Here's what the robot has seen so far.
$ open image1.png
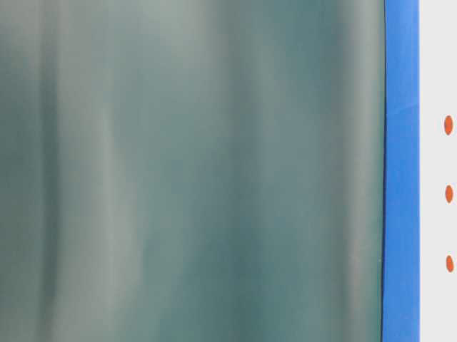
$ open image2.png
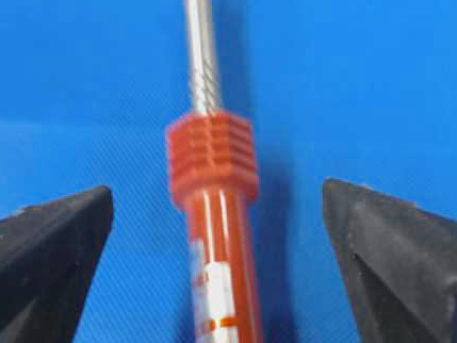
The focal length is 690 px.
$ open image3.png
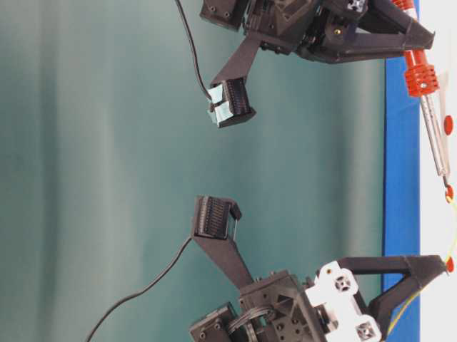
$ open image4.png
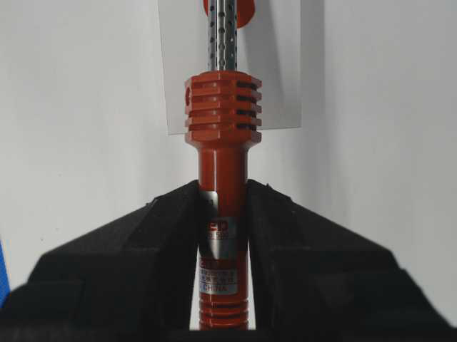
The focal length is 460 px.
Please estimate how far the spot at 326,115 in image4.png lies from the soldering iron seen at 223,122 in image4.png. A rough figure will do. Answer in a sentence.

Taking depth into account, the spot at 326,115 in image4.png and the soldering iron seen at 223,122 in image4.png are 8 cm apart.

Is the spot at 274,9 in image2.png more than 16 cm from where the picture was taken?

Yes

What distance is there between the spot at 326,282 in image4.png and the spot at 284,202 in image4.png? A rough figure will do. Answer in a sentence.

The distance from the spot at 326,282 in image4.png to the spot at 284,202 in image4.png is 5 cm.

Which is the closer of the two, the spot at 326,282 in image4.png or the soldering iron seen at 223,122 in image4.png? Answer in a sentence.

Of the spot at 326,282 in image4.png and the soldering iron seen at 223,122 in image4.png, the lower depth value goes to the spot at 326,282 in image4.png.

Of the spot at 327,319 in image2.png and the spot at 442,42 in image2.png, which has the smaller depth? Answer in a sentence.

Of the spot at 327,319 in image2.png and the spot at 442,42 in image2.png, the lower depth value goes to the spot at 327,319 in image2.png.

